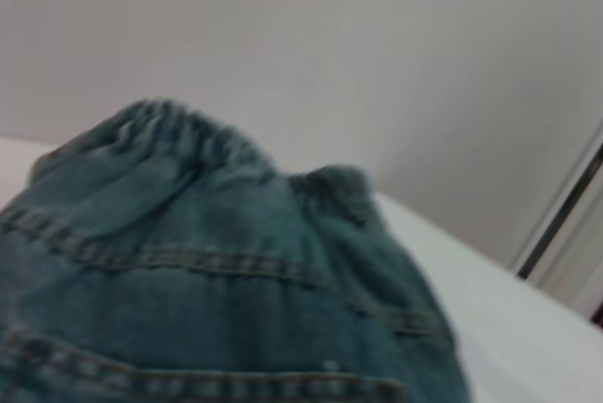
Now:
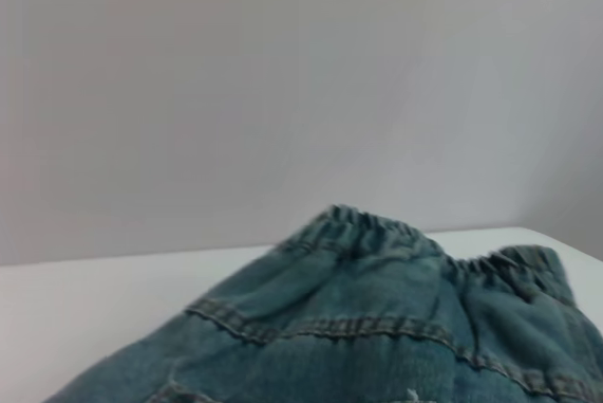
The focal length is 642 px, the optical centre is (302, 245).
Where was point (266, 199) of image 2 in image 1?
[113, 103]
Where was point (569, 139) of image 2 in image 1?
[434, 112]
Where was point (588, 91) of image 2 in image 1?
[455, 67]
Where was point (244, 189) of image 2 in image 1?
[87, 86]
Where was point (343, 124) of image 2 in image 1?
[202, 40]
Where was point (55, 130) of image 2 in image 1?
out of view
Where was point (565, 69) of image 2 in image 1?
[434, 39]
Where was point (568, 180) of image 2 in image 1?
[431, 154]
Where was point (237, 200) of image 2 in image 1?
[78, 96]
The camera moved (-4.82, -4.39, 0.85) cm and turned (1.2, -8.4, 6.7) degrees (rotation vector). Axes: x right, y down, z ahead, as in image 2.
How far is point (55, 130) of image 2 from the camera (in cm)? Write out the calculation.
Match in image 1: out of view, so can't triangulate
Estimated depth ≈ 33.4 cm
